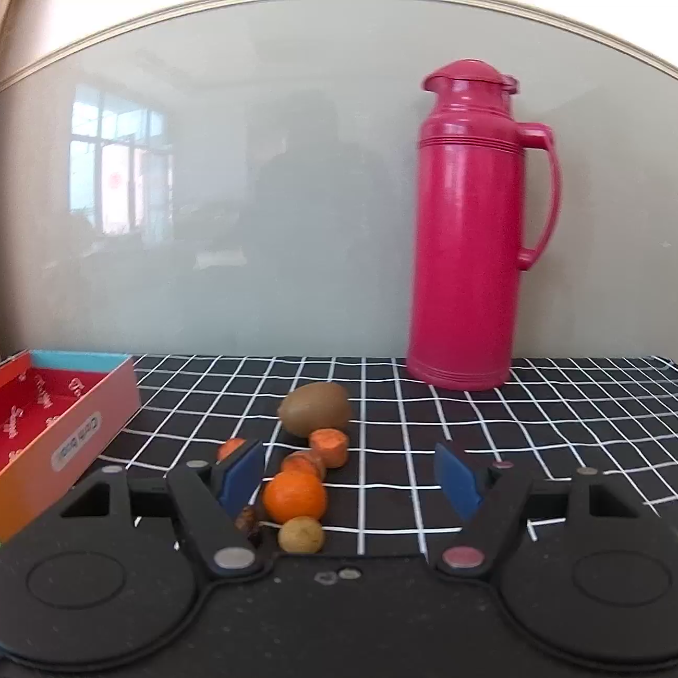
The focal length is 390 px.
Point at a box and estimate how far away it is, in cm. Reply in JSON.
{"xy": [45, 413], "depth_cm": 33.2}
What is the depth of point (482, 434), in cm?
34.6
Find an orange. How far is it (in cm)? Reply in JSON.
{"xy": [291, 495], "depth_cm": 22.7}
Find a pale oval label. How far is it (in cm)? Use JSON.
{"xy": [82, 434], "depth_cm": 26.1}
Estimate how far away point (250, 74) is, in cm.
42.1
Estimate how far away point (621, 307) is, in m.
0.517
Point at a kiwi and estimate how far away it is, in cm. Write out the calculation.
Position in the image: (317, 406)
Edges: (278, 416), (348, 402)
Span in the image = √((348 - 278)² + (416 - 402)²) = 71 px
Physical span ≈ 6.1 cm
Depth = focal length × physical span / span in the image = 390 × 6.1 / 71 = 33.5 cm
